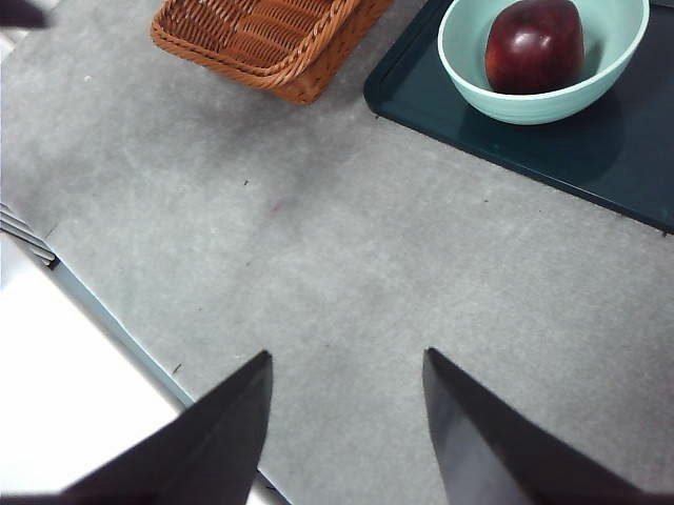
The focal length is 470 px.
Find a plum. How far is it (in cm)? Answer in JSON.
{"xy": [534, 44], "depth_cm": 29.0}
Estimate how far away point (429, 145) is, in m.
0.354
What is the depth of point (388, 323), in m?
0.306
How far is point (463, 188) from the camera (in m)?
0.329
